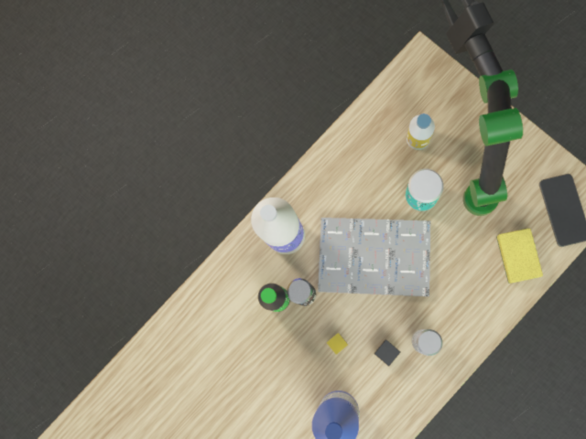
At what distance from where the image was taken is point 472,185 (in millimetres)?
1415

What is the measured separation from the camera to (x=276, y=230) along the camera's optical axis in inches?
50.89

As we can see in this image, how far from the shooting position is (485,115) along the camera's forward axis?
1.21m

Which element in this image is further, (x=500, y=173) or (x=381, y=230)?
(x=381, y=230)

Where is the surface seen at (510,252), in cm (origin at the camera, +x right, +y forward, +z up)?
(47.5, 147.2, -7.3)

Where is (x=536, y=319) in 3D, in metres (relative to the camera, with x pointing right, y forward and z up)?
(0.749, 2.077, -0.309)

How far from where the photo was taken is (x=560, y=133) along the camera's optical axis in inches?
85.12

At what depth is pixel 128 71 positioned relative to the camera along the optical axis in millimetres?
2341

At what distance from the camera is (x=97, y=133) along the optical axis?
7.596 ft

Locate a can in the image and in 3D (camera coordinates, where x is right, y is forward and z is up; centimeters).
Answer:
(424, 189), at (27.9, 143.2, 6.3)

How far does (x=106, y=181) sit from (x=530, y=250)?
142.0 cm

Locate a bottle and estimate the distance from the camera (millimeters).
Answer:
(336, 417), 1215 millimeters

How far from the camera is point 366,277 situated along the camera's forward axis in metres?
1.50

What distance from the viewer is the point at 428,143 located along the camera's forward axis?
5.055ft

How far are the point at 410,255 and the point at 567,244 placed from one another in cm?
34.3

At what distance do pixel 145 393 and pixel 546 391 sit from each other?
122.0 cm

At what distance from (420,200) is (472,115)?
10.93 inches

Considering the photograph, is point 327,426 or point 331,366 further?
point 331,366
